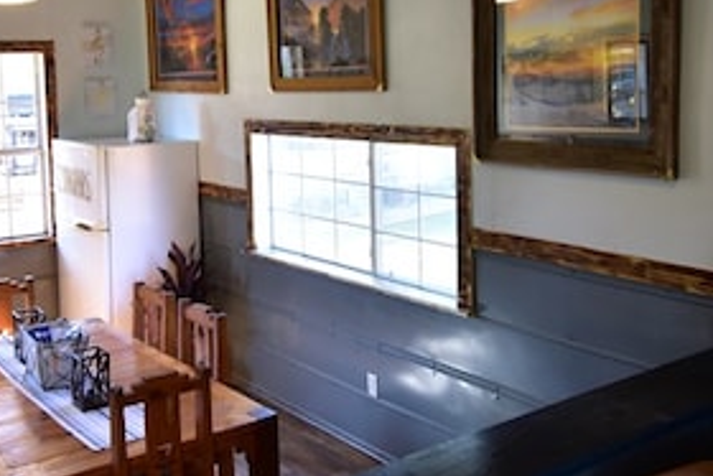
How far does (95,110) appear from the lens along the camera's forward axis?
18.6 ft

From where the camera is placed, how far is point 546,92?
10.4 feet

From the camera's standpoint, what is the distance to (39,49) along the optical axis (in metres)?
5.37

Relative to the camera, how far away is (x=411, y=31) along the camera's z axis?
12.1 ft

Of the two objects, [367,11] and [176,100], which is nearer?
[367,11]

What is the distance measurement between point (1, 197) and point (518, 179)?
3.50m

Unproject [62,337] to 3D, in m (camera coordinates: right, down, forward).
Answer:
(-1.13, 0.38, 3.34)

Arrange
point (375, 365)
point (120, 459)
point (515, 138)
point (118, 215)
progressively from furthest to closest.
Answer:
point (118, 215)
point (375, 365)
point (515, 138)
point (120, 459)

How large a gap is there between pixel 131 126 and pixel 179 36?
2.03ft

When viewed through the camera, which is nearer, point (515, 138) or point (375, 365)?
point (515, 138)

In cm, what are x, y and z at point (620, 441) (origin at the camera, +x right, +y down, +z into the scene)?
(65, 50, 235)

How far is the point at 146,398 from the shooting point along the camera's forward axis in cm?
257

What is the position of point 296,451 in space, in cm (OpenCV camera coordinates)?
(-30, 101, 429)

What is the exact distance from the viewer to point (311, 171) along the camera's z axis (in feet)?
14.8

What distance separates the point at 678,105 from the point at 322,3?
1.85 meters

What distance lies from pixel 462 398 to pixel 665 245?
1.14 metres

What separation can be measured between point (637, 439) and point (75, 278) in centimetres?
383

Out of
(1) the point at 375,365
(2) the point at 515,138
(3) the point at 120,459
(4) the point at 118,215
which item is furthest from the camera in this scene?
(4) the point at 118,215

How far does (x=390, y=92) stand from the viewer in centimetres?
384

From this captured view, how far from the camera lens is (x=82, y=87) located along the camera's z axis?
5578mm

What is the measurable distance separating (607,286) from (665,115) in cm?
61

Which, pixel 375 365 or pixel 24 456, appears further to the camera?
pixel 375 365

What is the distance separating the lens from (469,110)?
3495mm
